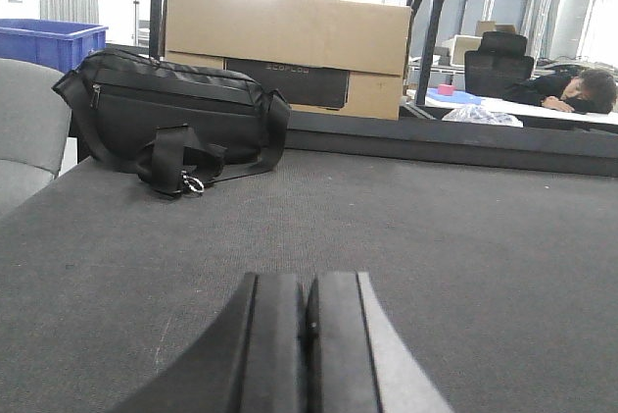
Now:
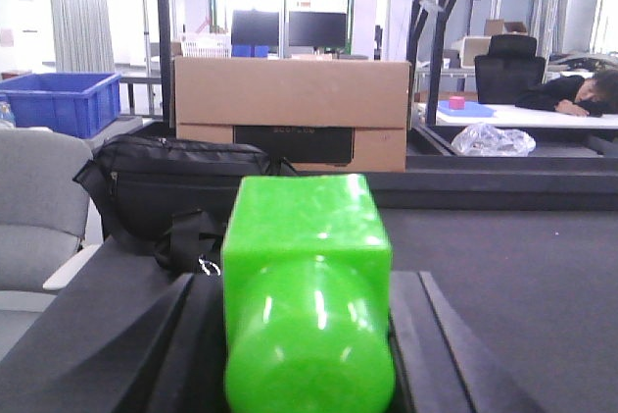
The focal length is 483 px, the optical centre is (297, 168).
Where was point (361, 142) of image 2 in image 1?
[356, 87]
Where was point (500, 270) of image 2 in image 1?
[491, 209]
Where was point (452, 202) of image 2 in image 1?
[443, 155]
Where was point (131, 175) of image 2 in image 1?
[115, 89]
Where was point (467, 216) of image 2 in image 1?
[457, 168]
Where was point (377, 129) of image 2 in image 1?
[372, 77]
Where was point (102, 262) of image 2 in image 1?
[78, 174]
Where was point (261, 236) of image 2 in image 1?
moved
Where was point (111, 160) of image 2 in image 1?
[94, 72]
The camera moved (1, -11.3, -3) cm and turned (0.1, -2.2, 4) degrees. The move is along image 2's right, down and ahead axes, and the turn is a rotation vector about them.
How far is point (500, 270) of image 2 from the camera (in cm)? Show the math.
Same point in image 1: (491, 209)
Lens distortion: small
With the camera's turn undone = (491, 209) rotated by (-0.1, 2.2, -4) degrees = (515, 196)
Shift in y = 196 − 270 = -74 px
Pixels from centre = 196 − 168 = 28 px
Depth = (focal length × move down − pixels from centre × move ahead) / shift = (483 × (-11.3) − 28 × (-3)) / (-74) = (-5457.9 − (-84)) / (-74) = -5373.9 / (-74) = 72.6 cm
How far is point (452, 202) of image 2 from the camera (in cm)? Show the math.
Same point in image 1: (443, 155)
Lens distortion: small
With the camera's turn undone = (443, 155) rotated by (-0.1, 2.2, -4) degrees = (462, 145)
Shift in y = 145 − 202 = -57 px
Pixels from centre = 145 − 168 = -23 px
Depth = (focal length × move down − pixels from centre × move ahead) / shift = (483 × (-11.3) − (-23) × (-3)) / (-57) = (-5457.9 − 69) / (-57) = -5526.9 / (-57) = 97.0 cm
